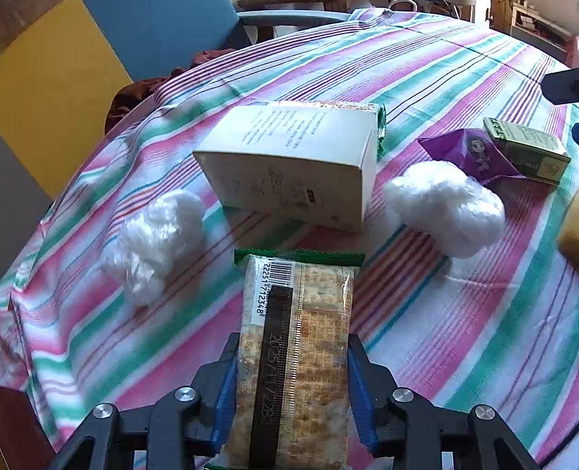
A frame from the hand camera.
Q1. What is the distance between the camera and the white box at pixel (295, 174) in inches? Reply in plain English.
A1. Estimated at 5.5 inches.

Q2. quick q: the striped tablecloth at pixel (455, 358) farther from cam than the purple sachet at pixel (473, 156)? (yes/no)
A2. no

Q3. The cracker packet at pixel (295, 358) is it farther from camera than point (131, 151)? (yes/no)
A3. no

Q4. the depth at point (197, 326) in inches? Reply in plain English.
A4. The camera is 5.7 inches from point (197, 326).

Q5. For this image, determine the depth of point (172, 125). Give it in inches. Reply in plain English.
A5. That's 10.0 inches.

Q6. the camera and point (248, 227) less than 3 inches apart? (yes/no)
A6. no

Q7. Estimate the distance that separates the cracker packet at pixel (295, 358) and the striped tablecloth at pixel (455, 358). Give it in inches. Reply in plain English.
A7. Close to 3.0 inches.

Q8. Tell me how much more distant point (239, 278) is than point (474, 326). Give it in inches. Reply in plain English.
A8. 1.7 inches.

